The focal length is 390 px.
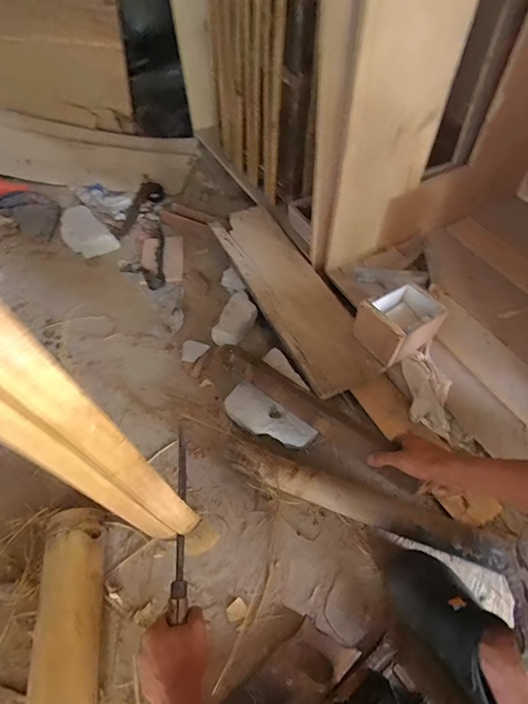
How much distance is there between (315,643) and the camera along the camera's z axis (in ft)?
2.054

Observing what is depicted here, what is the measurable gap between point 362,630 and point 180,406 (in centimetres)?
56.4

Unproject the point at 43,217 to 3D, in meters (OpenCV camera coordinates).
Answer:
(-0.768, -0.469, 1.383)

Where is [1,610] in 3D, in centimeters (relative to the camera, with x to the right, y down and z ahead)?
(-46.4, 45.8, 69.1)

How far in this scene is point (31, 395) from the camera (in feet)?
0.877

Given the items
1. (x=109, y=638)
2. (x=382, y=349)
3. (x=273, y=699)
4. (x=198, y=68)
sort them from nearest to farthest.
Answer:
1. (x=273, y=699)
2. (x=109, y=638)
3. (x=382, y=349)
4. (x=198, y=68)

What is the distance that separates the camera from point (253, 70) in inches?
41.13

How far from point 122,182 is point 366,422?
1284 mm

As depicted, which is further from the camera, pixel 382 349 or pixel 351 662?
pixel 382 349

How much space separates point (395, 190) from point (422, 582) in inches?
34.18

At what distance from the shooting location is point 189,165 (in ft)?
4.951

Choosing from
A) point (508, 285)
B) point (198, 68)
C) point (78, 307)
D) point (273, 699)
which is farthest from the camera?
point (198, 68)

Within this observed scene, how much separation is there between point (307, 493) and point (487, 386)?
472mm

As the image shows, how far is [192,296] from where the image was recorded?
1.125 meters

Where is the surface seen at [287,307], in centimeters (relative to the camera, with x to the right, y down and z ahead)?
(5.9, -11.1, 98.4)

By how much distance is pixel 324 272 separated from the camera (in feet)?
3.479

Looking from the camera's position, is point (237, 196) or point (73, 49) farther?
point (73, 49)

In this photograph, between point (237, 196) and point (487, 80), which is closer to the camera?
point (487, 80)

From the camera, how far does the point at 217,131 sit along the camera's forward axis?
1442 millimetres

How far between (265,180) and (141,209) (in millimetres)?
457

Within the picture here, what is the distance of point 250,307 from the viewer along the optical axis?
1.000 metres

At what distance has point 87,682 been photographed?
58.6 cm

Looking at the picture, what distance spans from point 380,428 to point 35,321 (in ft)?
3.124
